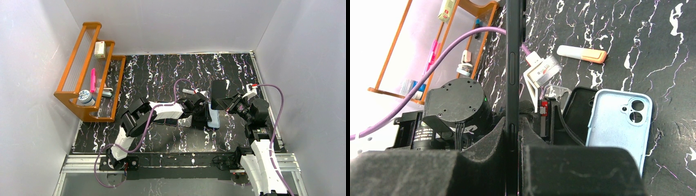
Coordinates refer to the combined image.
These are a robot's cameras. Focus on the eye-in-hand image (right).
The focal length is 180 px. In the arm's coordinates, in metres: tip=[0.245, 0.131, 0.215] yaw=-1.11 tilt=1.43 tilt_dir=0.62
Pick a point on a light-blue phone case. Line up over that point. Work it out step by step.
Light-blue phone case: at (617, 122)
Where the gripper would land: (612, 151)
Gap right in the image: about 0.021 m
Gap up in the image: about 0.038 m
Image right, in the arm's axes = (cos(yaw), sin(yaw)) = (cos(-1.11), sin(-1.11)) = (0.445, -0.896)
Image up, in the arm's axes = (-sin(yaw), cos(yaw)) = (0.896, 0.445)
Move = gap right * image right + gap up * image up = 0.021 * (0.445, -0.896) + 0.038 * (0.896, 0.445) = (0.043, -0.002) m
Goal = tip + move = (0.245, 0.131) + (0.043, -0.002) = (0.288, 0.129) m
Length of the move = sqrt(0.043^2 + (-0.002)^2) = 0.043 m
Lined up already (within 0.02 m)? 0.043 >= 0.02, so no
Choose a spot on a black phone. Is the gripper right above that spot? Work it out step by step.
Black phone: at (513, 49)
Where the gripper would land: (612, 151)
Gap right in the image: about 0.050 m, after correcting for the viewing angle (in raw pixels, the point is left of the landing spot)
Gap up in the image: about 0.017 m
Image right, in the arm's axes = (cos(yaw), sin(yaw)) = (cos(-1.11), sin(-1.11)) = (0.445, -0.896)
Image up, in the arm's axes = (-sin(yaw), cos(yaw)) = (0.896, 0.445)
Move = gap right * image right + gap up * image up = 0.050 * (0.445, -0.896) + 0.017 * (0.896, 0.445) = (0.037, -0.037) m
Goal = tip + move = (0.245, 0.131) + (0.037, -0.037) = (0.282, 0.094) m
Length of the move = sqrt(0.037^2 + (-0.037)^2) = 0.052 m
Lined up (within 0.02 m)? 0.052 >= 0.02, so no
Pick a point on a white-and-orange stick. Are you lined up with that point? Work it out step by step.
White-and-orange stick: at (581, 54)
Where the gripper would land: (612, 151)
Gap right in the image: about -0.008 m
Gap up in the image: about 0.187 m
Image right, in the arm's axes = (cos(yaw), sin(yaw)) = (cos(-1.11), sin(-1.11)) = (0.445, -0.896)
Image up, in the arm's axes = (-sin(yaw), cos(yaw)) = (0.896, 0.445)
Move = gap right * image right + gap up * image up = -0.008 * (0.445, -0.896) + 0.187 * (0.896, 0.445) = (0.164, 0.090) m
Goal = tip + move = (0.245, 0.131) + (0.164, 0.090) = (0.409, 0.221) m
Length of the move = sqrt(0.164^2 + 0.090^2) = 0.187 m
Lined up (within 0.02 m)? 0.187 >= 0.02, so no
